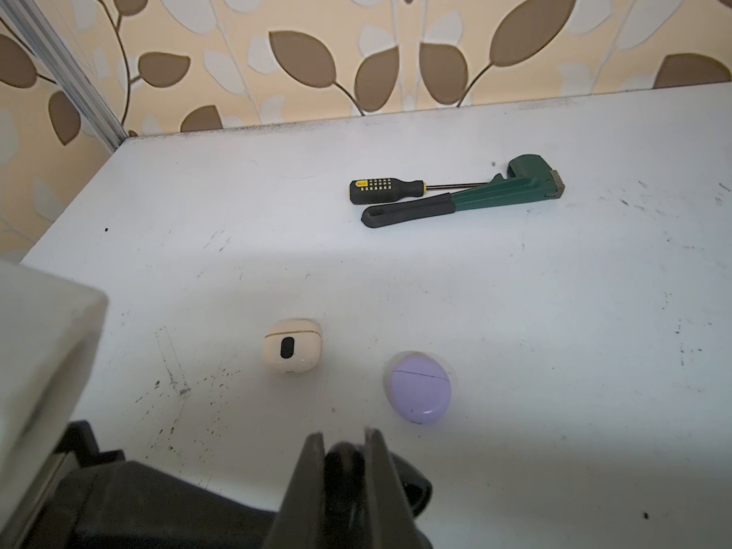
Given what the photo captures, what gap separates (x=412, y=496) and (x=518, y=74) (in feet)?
1.892

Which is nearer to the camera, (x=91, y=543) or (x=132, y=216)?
(x=91, y=543)

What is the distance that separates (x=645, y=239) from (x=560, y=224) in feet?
0.243

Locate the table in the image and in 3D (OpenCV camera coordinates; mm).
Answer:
[619, 336], at (210, 48, 289)

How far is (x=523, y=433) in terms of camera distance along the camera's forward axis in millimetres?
254

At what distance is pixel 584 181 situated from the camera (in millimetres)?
396

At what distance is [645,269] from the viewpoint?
1.056 ft

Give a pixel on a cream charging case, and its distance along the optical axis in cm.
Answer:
[293, 347], 28.4 cm

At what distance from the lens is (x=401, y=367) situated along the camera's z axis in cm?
27.1

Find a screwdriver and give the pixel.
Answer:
(384, 191)

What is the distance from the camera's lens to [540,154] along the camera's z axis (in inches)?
17.04

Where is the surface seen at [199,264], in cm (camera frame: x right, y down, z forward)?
(-20.8, -1.2, 38.7)

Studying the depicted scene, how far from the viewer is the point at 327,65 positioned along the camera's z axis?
0.513 meters

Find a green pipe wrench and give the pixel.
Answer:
[504,192]

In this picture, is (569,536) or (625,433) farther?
(625,433)

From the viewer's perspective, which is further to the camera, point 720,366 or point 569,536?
point 720,366

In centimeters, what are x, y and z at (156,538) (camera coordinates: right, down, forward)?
(-5.8, 6.8, 8.6)

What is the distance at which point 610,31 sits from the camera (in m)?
0.460

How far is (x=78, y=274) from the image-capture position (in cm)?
39.9

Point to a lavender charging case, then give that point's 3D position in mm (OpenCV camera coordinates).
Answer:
(419,386), at (40, 82, 260)

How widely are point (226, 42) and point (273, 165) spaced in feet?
0.678

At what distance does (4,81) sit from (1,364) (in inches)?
28.55
